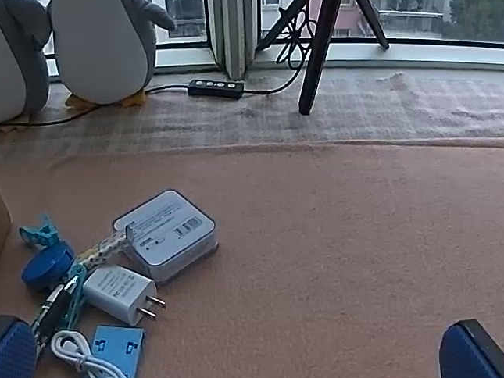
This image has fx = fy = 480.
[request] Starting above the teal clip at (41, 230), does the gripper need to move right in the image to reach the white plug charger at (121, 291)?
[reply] yes
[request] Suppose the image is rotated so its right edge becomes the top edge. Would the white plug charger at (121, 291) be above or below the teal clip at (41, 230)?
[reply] above
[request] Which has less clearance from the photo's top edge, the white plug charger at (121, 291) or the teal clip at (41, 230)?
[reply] the teal clip
